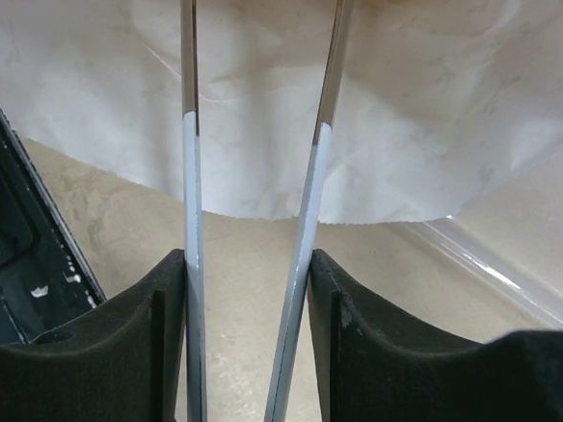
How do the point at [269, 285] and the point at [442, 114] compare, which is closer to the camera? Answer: the point at [442, 114]
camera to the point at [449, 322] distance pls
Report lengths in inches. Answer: 11.3 inches
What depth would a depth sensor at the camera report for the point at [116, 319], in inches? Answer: 3.2 inches
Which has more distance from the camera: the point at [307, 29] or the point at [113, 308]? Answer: the point at [307, 29]
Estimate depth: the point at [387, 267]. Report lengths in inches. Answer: 11.6 inches
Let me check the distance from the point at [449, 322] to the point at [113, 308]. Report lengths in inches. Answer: 10.1 inches
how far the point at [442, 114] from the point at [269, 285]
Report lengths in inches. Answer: 6.8 inches
